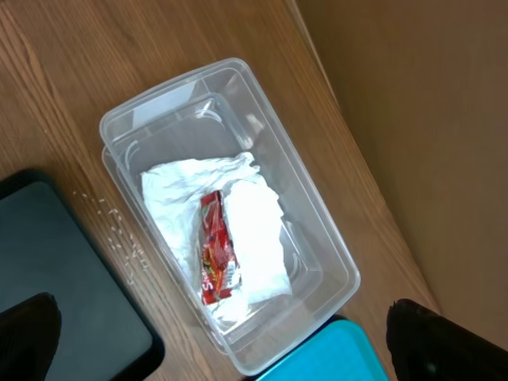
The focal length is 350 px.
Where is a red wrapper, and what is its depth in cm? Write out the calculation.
Pixel: (220, 273)
Endpoints: (216, 192), (221, 298)
Size in the image = √((221 - 216)² + (298 - 192)²) = 106 px
Actual size ≈ 12.9 cm
Distance = focal length · actual size / size in the image = 350 · 12.9 / 106 = 42.6 cm
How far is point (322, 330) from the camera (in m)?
0.506
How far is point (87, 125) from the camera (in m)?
0.431
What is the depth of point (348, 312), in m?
0.528
